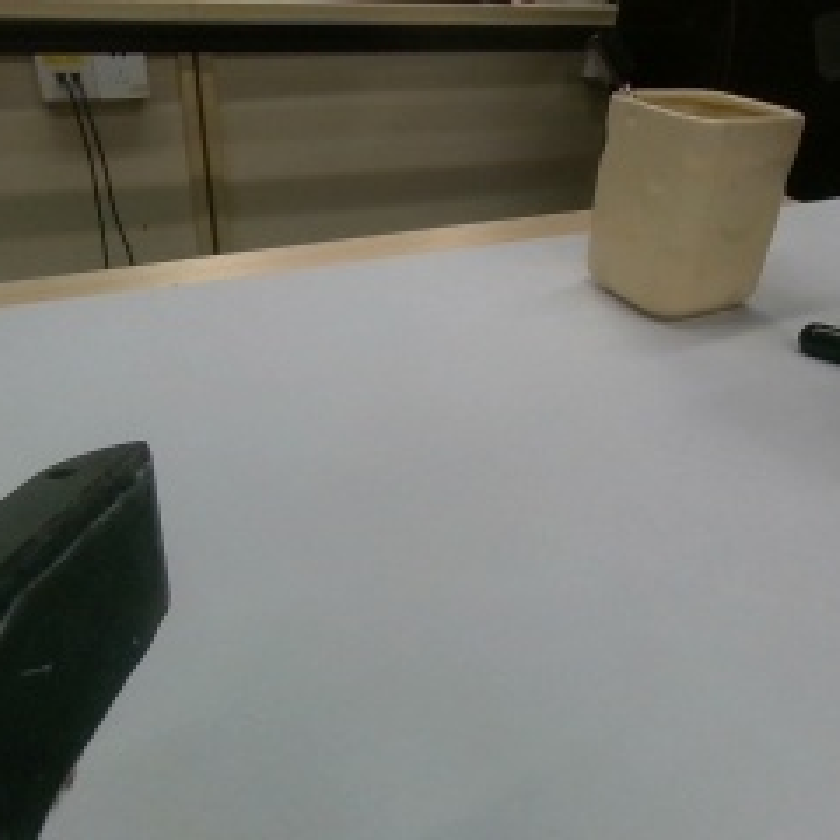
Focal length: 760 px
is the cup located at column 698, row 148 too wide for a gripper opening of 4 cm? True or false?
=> True.
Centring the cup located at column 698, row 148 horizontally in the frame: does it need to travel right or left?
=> Left.
